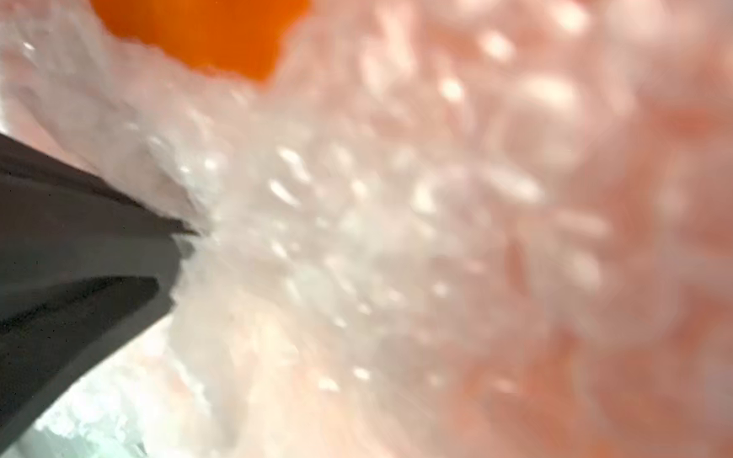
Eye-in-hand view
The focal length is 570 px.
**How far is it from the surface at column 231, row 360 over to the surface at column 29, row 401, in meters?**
0.054 m

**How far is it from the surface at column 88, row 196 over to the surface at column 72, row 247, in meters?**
0.010 m

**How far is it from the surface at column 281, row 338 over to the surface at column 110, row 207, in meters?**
0.049 m

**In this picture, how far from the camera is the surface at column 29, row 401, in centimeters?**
9.6 cm

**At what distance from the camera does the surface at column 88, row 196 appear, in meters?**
0.093 m

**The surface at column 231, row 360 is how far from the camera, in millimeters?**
142 mm

